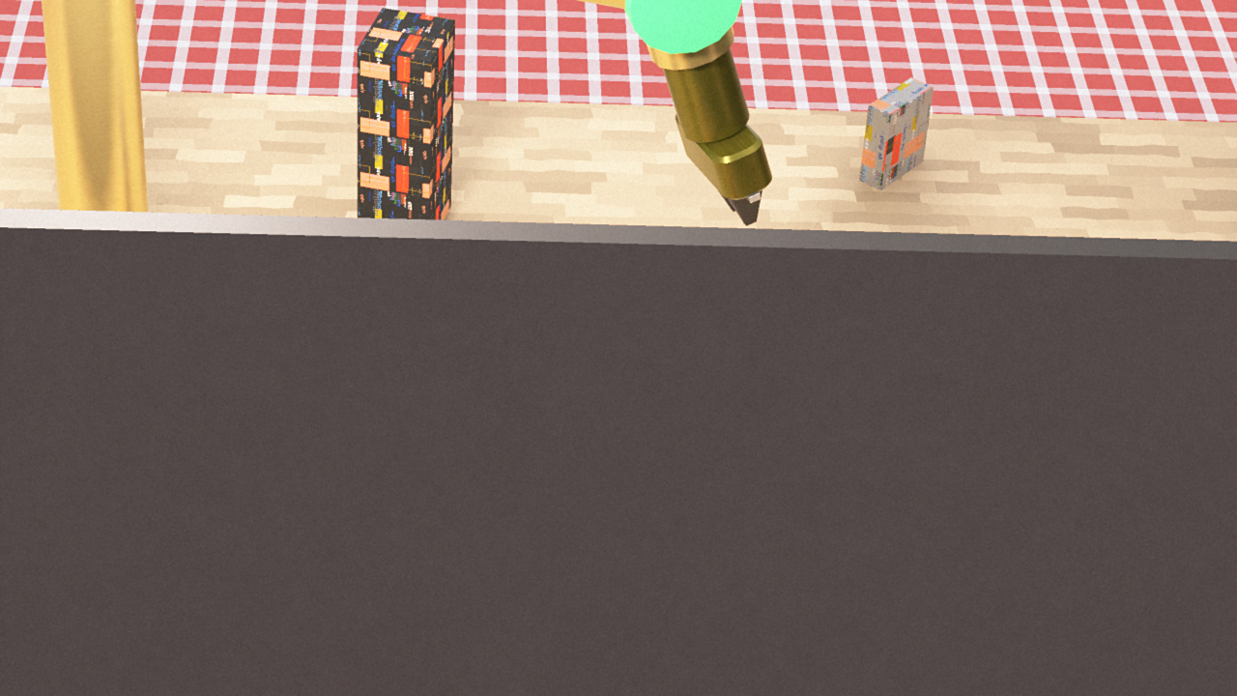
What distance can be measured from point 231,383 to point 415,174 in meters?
0.803

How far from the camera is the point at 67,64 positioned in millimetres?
2176

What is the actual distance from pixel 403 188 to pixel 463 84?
145.1 centimetres

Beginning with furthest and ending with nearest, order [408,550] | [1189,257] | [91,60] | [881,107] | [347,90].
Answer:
[347,90] > [881,107] > [91,60] > [408,550] > [1189,257]

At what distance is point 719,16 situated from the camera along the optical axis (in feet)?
7.516

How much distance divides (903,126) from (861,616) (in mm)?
889

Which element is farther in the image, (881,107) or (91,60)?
(881,107)

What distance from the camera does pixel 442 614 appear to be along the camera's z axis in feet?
6.286

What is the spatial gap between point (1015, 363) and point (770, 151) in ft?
3.307

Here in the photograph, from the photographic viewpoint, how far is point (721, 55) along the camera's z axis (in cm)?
233.8

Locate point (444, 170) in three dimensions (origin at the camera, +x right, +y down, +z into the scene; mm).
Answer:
(-159, -162, 2626)

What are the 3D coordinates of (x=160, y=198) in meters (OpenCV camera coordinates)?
(-0.425, -0.139, 2.666)

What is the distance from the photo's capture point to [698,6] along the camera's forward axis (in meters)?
2.280

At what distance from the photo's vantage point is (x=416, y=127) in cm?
254.6

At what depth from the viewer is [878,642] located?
1.944 metres

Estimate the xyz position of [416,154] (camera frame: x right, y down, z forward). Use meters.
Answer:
(-0.181, -0.173, 2.563)

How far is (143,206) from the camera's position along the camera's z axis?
2.280 metres

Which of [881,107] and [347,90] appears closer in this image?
[881,107]

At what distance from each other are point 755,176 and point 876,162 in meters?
0.389

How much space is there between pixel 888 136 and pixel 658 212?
229 millimetres

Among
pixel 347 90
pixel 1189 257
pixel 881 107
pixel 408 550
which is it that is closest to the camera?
pixel 1189 257

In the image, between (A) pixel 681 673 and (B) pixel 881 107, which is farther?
(B) pixel 881 107

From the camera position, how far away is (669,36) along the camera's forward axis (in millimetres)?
2291
